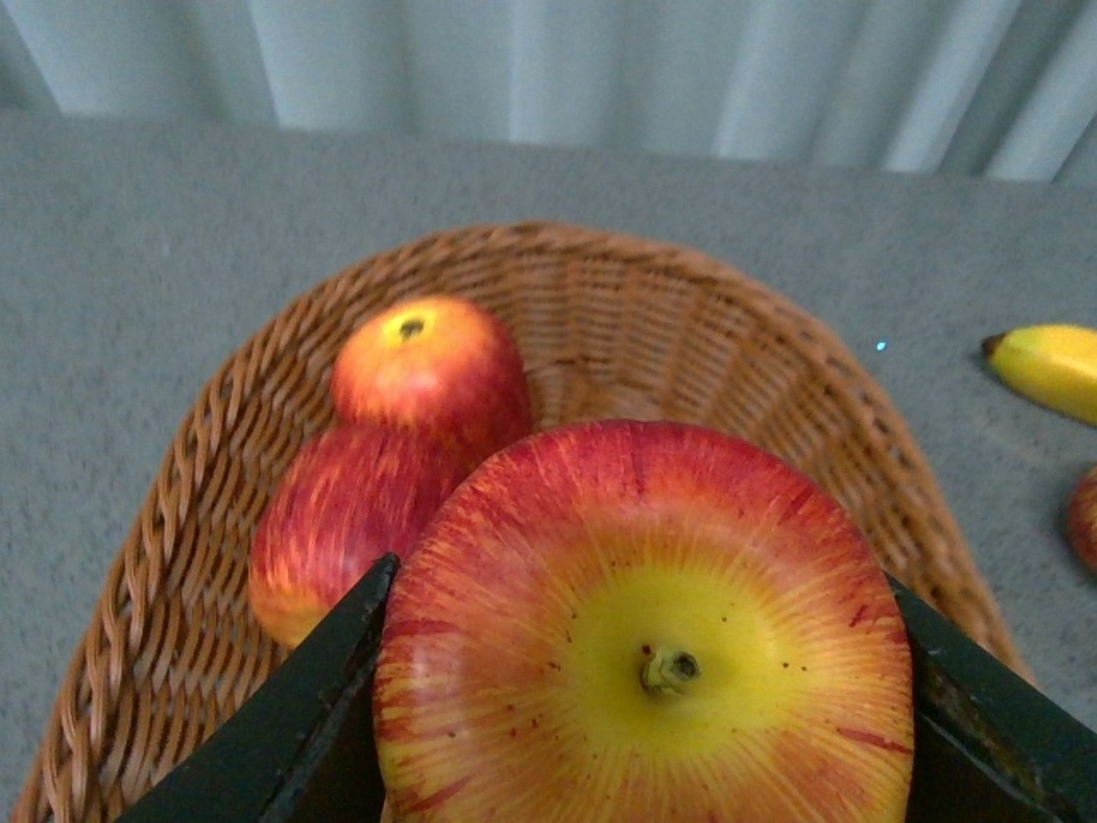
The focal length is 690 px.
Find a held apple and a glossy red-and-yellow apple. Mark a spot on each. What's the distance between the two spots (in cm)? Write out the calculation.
Held apple: pixel (643, 636), depth ~ 7.3 cm
Glossy red-and-yellow apple: pixel (643, 600), depth ~ 7.4 cm
Offset across the image ~ 0.4 cm
Depth offset = 7.4 - 7.3 = 0.1 cm
Straight-line distance = sqrt(offset across the image**2 + depth offset**2) = sqrt(0.4**2 + 0.1**2) = 0.4 cm
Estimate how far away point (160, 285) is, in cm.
35.7
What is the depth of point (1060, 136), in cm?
45.3
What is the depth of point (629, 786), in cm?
6.6
